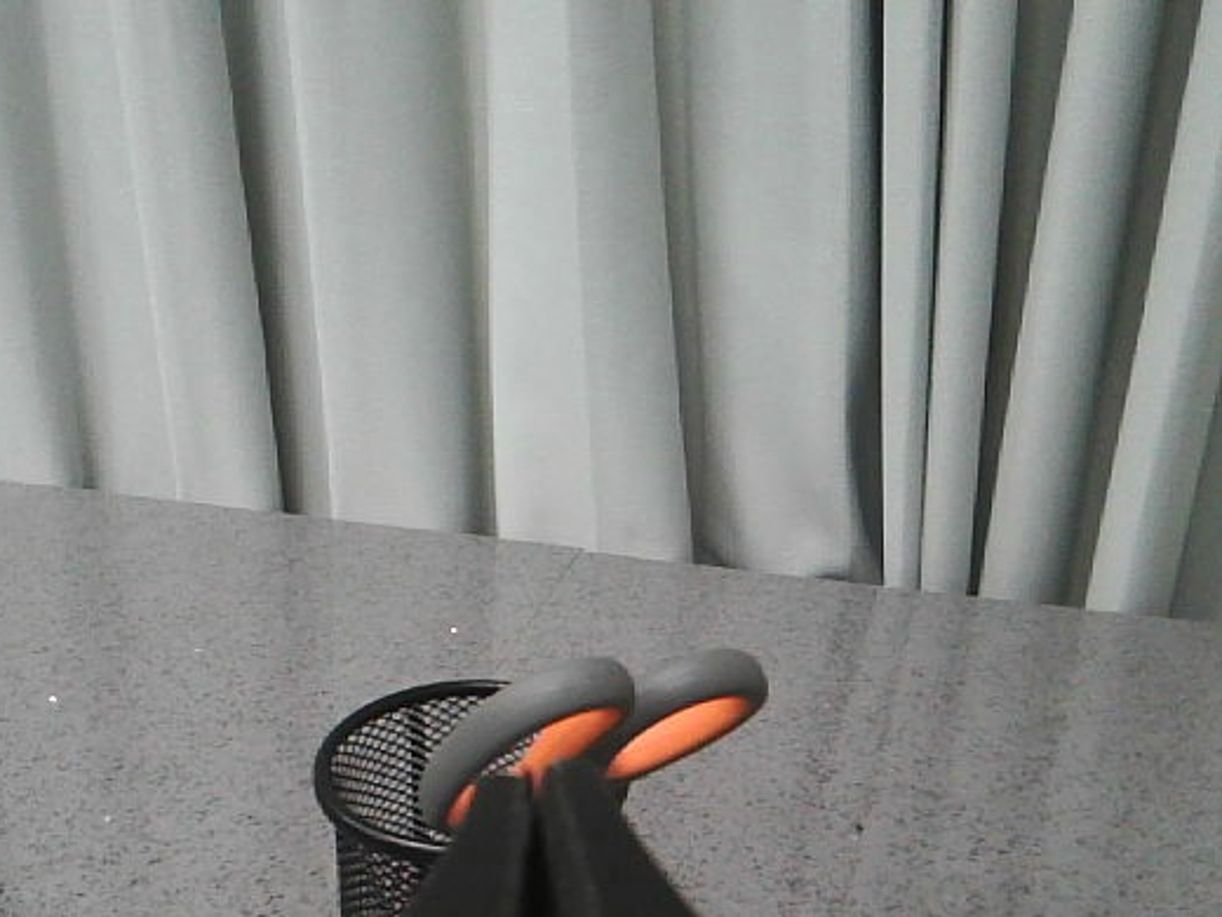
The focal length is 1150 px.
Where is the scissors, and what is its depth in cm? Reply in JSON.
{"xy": [583, 706], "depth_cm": 22.1}
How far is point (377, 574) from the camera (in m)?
0.687
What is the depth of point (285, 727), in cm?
52.6
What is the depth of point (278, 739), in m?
0.515
